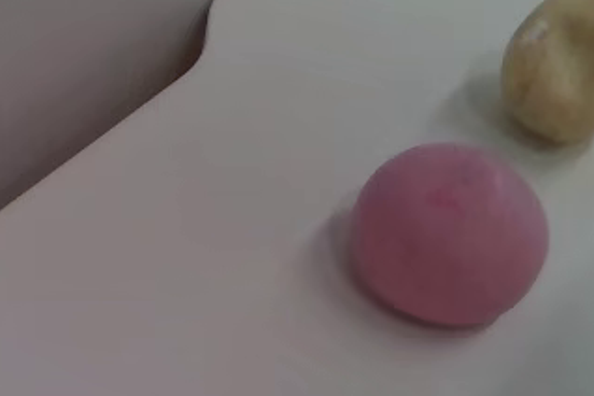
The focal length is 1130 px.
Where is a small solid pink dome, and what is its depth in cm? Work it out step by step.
Position in the image: (447, 225)
Edge pixels: (362, 191), (536, 277)
Size in the image = √((536 - 362)² + (277 - 191)²) = 194 px
True size ≈ 6.4 cm
Distance = focal length · true size / size in the image = 1130 · 6.4 / 194 = 37.3 cm
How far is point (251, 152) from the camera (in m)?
0.438
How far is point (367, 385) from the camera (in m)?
0.372
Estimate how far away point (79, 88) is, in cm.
45.1
